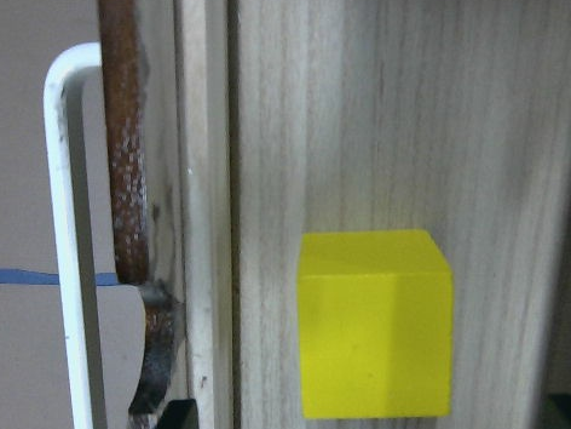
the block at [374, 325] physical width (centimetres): 4.9
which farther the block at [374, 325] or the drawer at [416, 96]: drawer
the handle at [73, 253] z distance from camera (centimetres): 18.8
